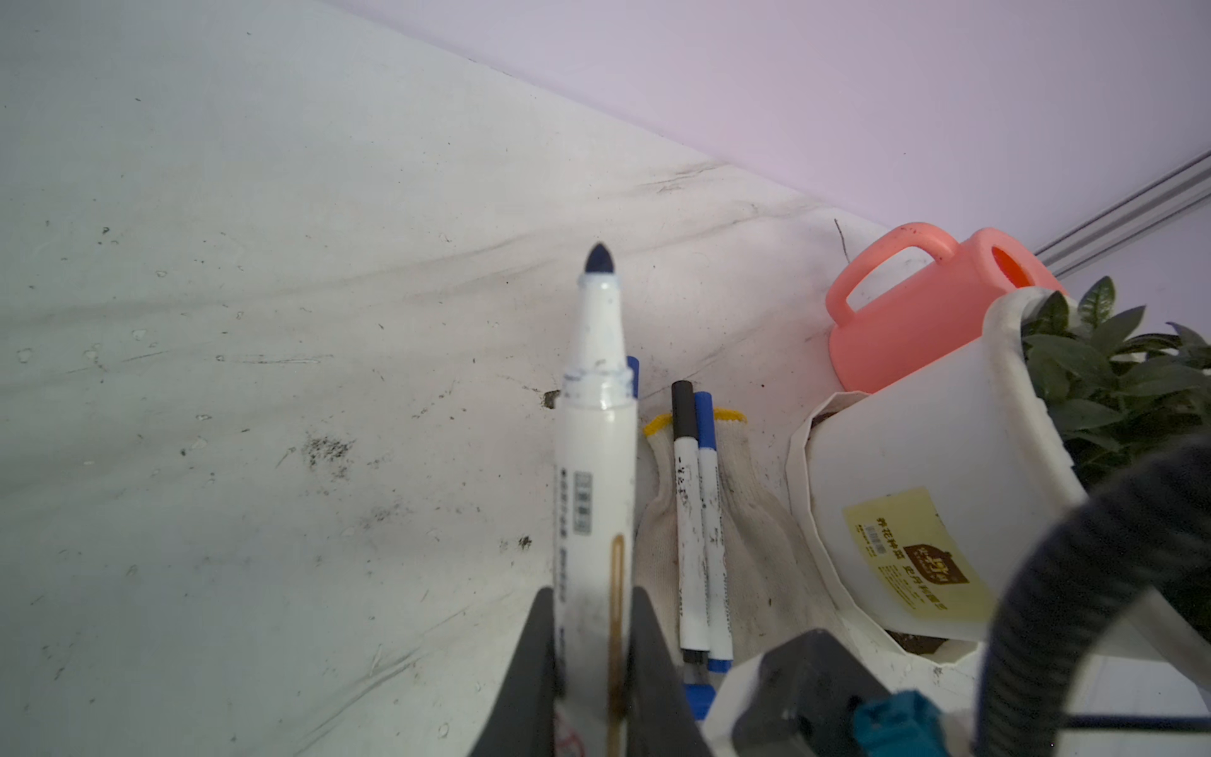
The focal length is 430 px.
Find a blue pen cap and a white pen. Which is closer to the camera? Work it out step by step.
Blue pen cap: at (704, 408), depth ≈ 26.0 cm
White pen: at (595, 405), depth ≈ 6.2 cm
Comparison: 6.2 < 26.0
Closer: white pen
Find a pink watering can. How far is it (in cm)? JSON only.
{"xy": [923, 319], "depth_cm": 29.8}
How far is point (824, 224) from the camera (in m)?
0.449
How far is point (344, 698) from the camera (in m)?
0.162
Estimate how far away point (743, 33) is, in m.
0.334
